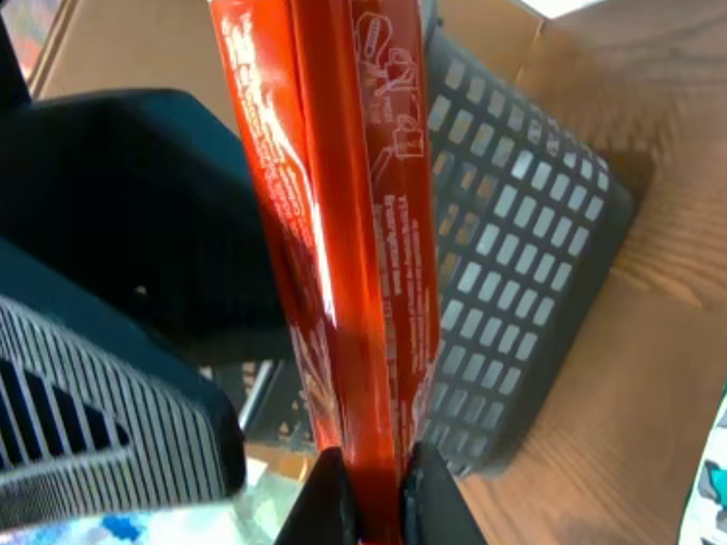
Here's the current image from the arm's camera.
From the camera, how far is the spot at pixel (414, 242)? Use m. 0.082 metres, roughly.
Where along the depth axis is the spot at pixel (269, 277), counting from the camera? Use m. About 0.126 metres.
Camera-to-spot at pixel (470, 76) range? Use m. Close to 0.505 metres.
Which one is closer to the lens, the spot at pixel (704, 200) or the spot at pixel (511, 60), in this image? Closer: the spot at pixel (704, 200)
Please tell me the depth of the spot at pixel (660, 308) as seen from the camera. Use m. It's about 0.528 metres away.
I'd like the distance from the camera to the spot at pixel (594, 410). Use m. It's roughly 0.550 metres from the lens.
